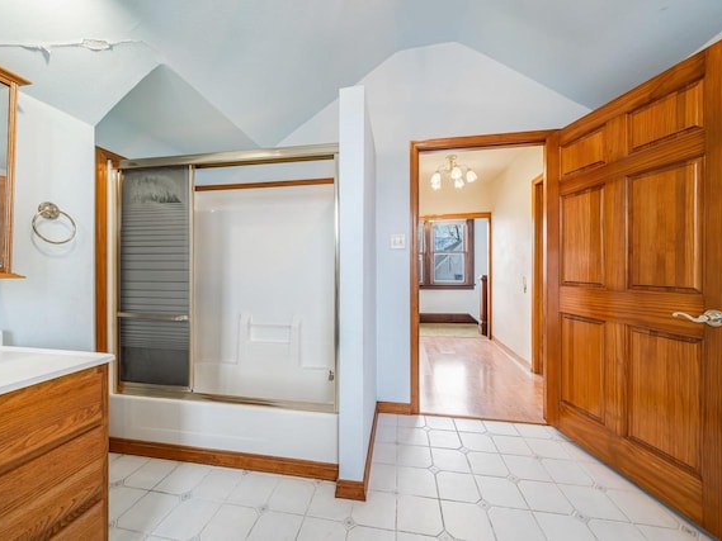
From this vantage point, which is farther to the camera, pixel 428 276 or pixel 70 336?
pixel 428 276

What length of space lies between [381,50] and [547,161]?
1428 millimetres

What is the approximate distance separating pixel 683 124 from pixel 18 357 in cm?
274

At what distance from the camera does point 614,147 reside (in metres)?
1.59

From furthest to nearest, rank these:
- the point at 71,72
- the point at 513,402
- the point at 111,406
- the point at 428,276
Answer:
the point at 428,276, the point at 513,402, the point at 111,406, the point at 71,72

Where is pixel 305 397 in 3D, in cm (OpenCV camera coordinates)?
(-45, 102, 232)

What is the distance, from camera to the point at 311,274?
7.70ft

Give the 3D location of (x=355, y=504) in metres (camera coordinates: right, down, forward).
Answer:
(-0.03, 1.06, 1.32)

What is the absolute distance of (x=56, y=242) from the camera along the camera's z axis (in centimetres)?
126

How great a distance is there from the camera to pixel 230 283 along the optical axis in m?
2.38

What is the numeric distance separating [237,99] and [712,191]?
2392 mm

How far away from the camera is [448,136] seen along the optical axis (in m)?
2.22

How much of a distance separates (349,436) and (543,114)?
244cm

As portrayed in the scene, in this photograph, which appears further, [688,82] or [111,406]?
[111,406]

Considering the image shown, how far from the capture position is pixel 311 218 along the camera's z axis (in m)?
2.32

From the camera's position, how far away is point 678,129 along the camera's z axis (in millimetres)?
1318

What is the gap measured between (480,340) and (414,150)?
3.44 m

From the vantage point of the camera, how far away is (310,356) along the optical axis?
7.64 ft

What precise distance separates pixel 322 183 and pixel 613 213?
1.82 m

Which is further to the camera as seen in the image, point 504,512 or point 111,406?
point 111,406

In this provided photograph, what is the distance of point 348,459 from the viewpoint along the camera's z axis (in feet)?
4.52

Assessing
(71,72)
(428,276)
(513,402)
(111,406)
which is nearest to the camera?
(71,72)

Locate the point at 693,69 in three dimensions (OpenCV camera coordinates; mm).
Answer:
(1384, -842, 1253)
